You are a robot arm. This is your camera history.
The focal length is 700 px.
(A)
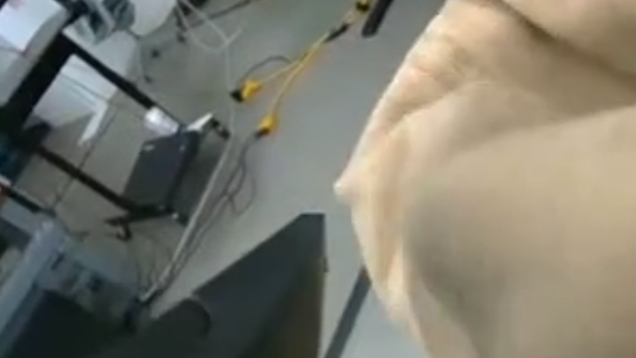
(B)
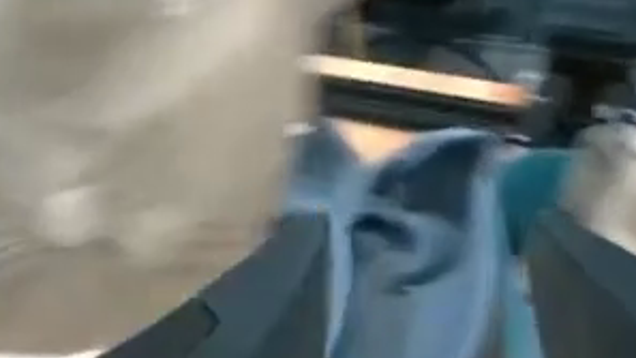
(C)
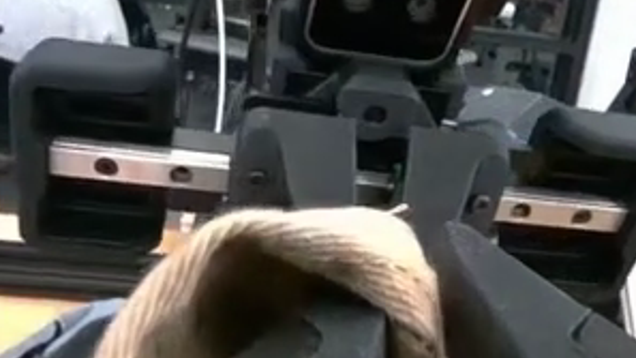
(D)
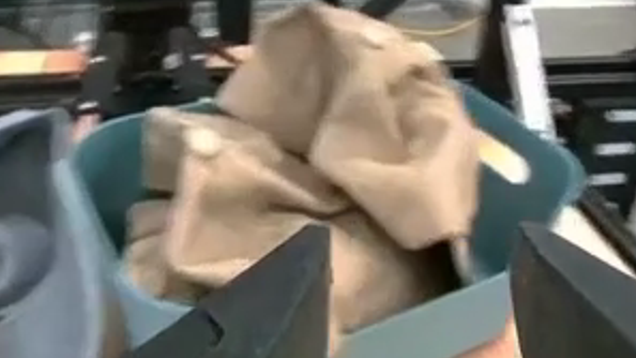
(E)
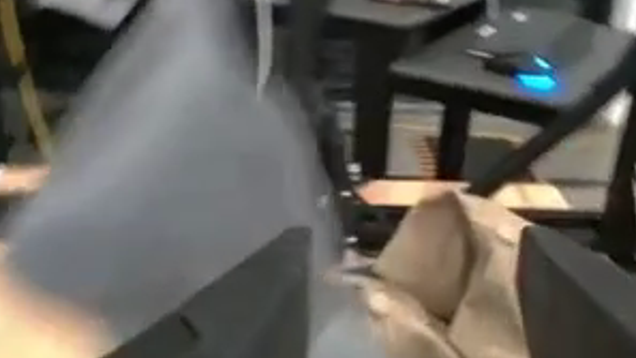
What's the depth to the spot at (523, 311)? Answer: 0.1 m.
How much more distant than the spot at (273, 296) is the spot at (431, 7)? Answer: Close to 1.3 m.
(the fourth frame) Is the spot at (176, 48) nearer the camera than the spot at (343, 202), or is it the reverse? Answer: Pretty sure it's the spot at (343, 202).
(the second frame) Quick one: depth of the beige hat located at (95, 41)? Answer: 0.2 m.
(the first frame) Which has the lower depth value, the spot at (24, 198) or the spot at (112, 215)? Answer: It looks like the spot at (24, 198) is nearer.
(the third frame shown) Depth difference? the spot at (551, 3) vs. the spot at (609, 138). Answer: Just about 3.6 m.
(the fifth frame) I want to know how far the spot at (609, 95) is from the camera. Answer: It's 0.7 m away.
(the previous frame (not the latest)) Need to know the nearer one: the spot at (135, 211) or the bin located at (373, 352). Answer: It looks like the bin located at (373, 352) is nearer.
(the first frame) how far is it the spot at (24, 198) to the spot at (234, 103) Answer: Somewhere around 1.1 m.
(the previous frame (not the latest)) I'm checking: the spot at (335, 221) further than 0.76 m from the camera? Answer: no
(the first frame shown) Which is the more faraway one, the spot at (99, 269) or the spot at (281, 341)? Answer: I think the spot at (99, 269).
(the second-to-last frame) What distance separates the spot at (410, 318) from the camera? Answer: The camera is 0.4 m from the spot at (410, 318).
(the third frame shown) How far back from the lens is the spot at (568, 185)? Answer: It's roughly 0.2 m from the lens.
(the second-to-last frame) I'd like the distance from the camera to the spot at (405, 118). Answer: It's about 0.4 m away.
